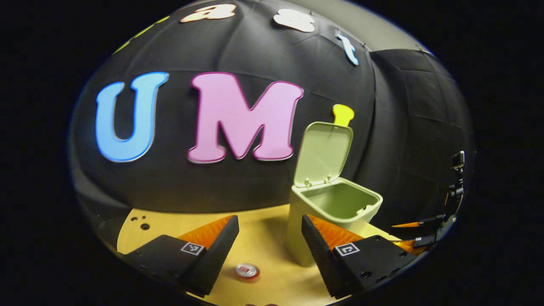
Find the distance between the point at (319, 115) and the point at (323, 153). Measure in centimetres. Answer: 21 centimetres
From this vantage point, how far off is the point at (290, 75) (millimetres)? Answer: 390 millimetres
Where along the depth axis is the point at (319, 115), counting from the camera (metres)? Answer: 0.48 metres
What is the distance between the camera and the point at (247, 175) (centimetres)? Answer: 47 centimetres
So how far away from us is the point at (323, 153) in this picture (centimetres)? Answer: 36 centimetres
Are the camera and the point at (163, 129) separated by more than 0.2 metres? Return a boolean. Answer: true
